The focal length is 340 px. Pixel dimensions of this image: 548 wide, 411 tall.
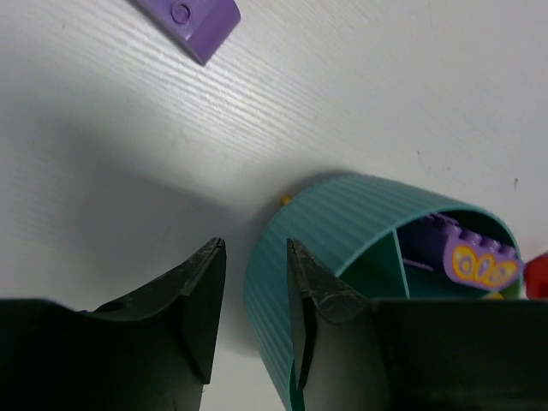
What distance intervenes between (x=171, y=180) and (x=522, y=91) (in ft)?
0.943

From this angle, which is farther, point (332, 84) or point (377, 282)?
point (332, 84)

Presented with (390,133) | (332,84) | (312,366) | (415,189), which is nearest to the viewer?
(312,366)

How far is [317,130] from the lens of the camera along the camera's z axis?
21.8 centimetres

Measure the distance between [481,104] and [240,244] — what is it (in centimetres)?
21.7

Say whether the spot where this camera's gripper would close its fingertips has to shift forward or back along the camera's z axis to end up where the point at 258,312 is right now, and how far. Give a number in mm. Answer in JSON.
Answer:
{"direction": "forward", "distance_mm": 45}

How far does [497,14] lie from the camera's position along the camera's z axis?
0.787 ft

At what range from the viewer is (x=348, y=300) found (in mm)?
79

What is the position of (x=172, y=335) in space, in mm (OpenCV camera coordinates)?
(-21, 29, 76)

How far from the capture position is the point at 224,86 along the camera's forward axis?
0.622ft

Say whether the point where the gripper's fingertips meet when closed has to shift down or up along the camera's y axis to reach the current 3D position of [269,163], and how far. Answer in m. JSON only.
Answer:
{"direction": "up", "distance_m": 0.045}

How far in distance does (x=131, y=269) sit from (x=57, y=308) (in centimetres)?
17.5

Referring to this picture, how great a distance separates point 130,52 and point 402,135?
0.186 meters

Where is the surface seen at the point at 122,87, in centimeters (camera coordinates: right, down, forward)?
(-7.5, -6.2, 17.2)

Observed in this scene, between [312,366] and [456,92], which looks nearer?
[312,366]

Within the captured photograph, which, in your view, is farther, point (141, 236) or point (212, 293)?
point (141, 236)

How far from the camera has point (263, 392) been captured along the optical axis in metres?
0.276

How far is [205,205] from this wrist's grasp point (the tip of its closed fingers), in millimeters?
70

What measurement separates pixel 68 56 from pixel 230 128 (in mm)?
87

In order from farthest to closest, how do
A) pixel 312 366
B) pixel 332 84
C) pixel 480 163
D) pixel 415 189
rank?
pixel 480 163 > pixel 332 84 > pixel 415 189 > pixel 312 366

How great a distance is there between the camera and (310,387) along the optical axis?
0.083 metres

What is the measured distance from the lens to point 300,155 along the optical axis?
22.0 cm

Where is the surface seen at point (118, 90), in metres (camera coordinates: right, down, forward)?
(-0.077, -0.061, 0.172)

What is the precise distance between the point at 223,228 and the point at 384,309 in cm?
18.2

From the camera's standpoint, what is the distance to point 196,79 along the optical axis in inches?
7.21

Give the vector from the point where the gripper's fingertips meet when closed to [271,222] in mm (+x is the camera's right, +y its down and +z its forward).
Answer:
(8, -8, 67)

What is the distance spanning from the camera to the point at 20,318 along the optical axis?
3.4 cm
